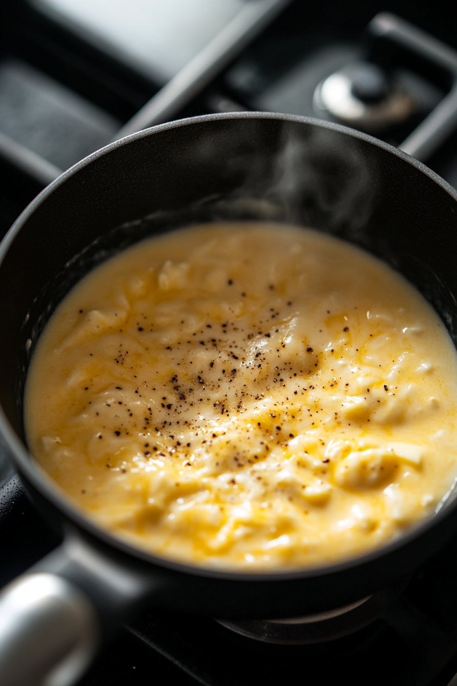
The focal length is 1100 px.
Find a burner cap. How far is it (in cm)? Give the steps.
Position in the image: (362, 99)
Edges: (314, 91), (416, 107)
Apparent size = sqrt((416 - 314)**2 + (107 - 91)**2) = 103 px
Actual size ~ 5.6 cm
Depth = focal length * actual size / apparent size = 1100 * 5.6 / 103 = 59.8 cm
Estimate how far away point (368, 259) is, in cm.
55.1
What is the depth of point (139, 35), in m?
0.63
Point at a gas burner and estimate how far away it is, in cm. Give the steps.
Position in the image: (319, 620)
Edges: (225, 628), (403, 589)
Apparent size = sqrt((403 - 225)**2 + (628 - 589)**2) = 182 px
Actual size ~ 7.4 cm
Depth = focal length * actual size / apparent size = 1100 * 7.4 / 182 = 44.7 cm
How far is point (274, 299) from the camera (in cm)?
53.1
